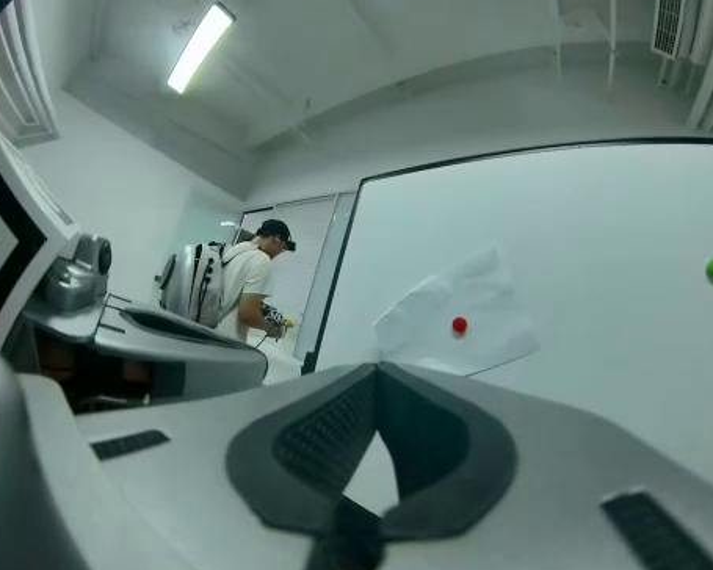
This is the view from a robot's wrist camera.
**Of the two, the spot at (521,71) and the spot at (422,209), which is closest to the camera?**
the spot at (422,209)

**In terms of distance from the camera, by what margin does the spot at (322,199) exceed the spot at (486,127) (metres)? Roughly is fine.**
1.0 m

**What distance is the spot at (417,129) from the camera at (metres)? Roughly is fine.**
1.9 m

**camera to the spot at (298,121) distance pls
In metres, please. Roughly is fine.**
2.6 m

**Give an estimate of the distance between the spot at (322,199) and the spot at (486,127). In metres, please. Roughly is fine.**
1.8 m

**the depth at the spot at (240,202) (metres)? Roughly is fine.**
3.5 m

